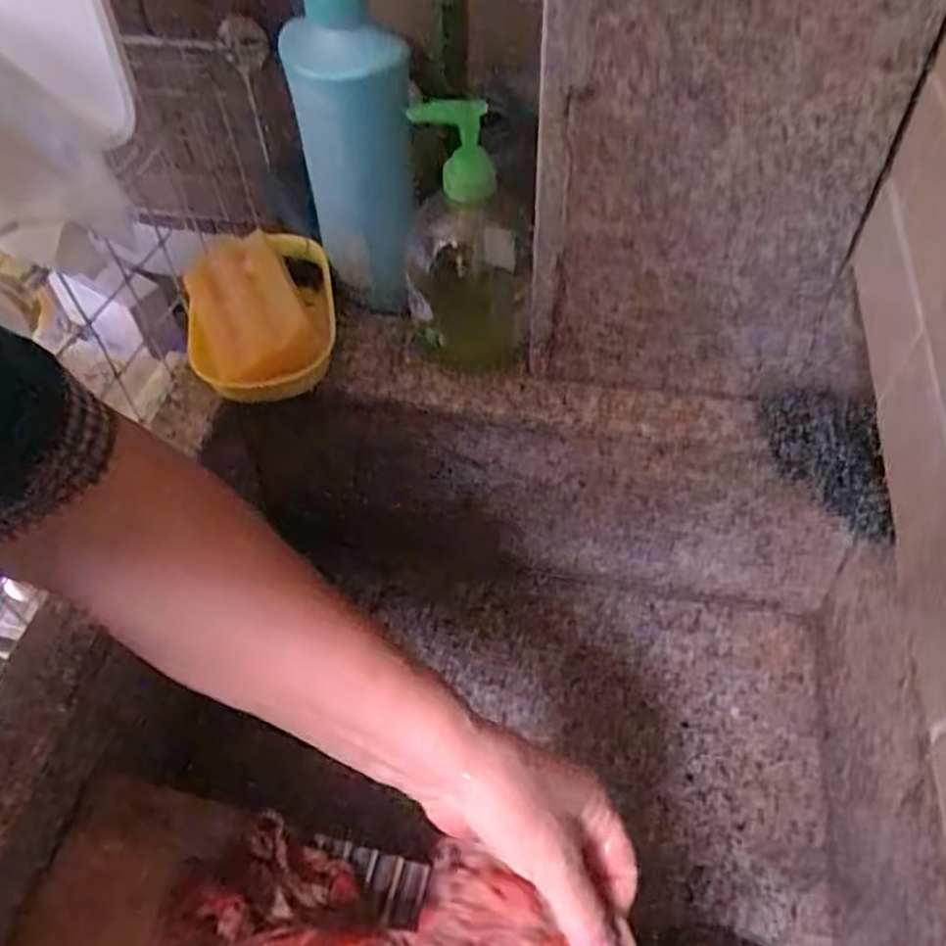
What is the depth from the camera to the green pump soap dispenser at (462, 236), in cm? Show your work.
Edges: (469, 99), (469, 371)
True span parallel to the image plane ≈ 17.2 cm
Apparent span = 371 − 99 = 272 px
Focal length ≈ 780 px
Distance = focal length × true span ÷ apparent span = 780 × 17.2 ÷ 272 = 49.3 cm
